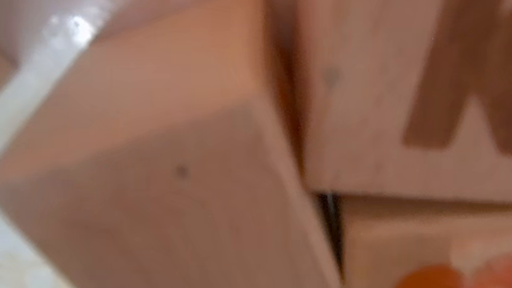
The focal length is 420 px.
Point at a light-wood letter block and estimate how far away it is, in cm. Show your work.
Location: (145, 179)
Edge pixels: (13, 222), (290, 142)
Apparent span = √((290 - 13)² + (222 - 142)²) = 288 px
Physical span ≈ 2.8 cm
Depth = focal length × physical span / apparent span = 420 × 2.8 / 288 = 4.1 cm
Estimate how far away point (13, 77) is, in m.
0.064
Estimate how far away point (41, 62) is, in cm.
6.3
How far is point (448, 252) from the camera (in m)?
0.048
